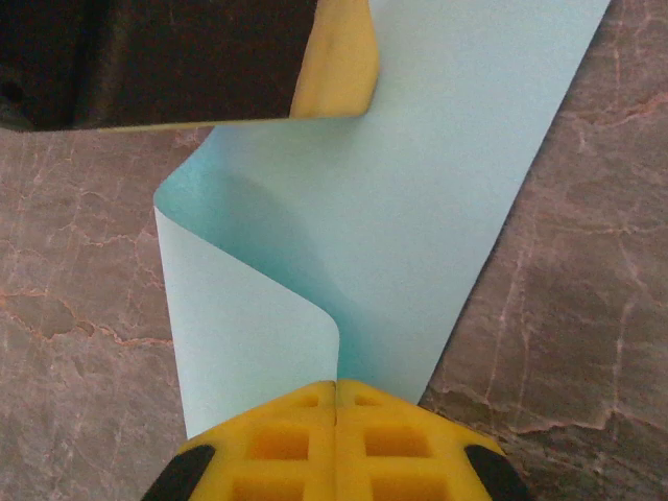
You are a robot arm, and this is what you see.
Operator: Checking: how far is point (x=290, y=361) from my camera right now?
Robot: 0.106 m
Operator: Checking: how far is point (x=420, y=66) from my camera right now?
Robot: 0.106 m
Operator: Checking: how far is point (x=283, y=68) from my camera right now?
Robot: 0.076 m
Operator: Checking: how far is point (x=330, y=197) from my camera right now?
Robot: 0.111 m
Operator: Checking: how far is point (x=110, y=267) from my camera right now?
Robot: 0.151 m
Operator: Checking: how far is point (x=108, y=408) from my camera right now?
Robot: 0.140 m
